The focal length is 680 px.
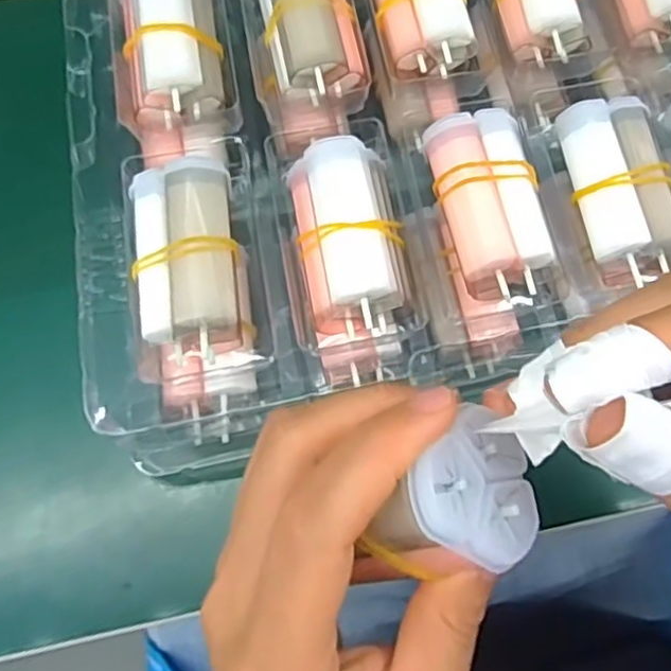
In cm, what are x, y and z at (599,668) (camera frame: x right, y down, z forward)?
(10.4, 12.5, 28.0)

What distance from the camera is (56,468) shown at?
287mm

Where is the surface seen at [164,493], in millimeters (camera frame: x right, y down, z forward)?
(-63, 58, 284)

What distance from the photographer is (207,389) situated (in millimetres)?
261

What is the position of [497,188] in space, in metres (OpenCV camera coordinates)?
(0.058, -0.053, 0.232)

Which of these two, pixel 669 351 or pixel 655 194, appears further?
pixel 655 194

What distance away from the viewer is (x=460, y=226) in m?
0.24

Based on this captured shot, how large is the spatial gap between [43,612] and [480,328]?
187 mm

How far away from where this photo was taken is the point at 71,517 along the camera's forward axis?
0.921 feet

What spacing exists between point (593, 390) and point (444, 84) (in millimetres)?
188

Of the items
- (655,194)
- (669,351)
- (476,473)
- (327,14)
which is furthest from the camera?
(327,14)

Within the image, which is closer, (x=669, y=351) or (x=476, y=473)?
(x=669, y=351)

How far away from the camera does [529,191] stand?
237 millimetres

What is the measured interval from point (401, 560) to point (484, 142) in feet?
0.47

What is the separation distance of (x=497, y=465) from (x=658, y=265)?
113 millimetres

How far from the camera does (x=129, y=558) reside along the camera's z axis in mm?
279

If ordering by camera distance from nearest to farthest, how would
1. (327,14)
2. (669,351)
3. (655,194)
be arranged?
1. (669,351)
2. (655,194)
3. (327,14)

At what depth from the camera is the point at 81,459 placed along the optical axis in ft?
0.94

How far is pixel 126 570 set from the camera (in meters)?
0.28

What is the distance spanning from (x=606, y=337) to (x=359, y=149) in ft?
0.42

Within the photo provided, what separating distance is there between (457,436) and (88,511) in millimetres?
171

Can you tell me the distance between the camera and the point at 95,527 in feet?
0.92

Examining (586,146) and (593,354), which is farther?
(586,146)
